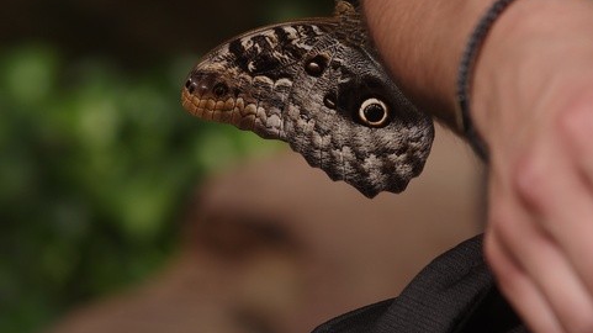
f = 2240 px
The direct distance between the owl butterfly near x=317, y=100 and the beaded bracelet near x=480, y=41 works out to 15.6 centimetres.
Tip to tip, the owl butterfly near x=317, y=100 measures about 8.8 centimetres.
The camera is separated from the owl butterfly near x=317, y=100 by 81.6 centimetres.
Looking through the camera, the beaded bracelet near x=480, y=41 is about 66.9 centimetres away.
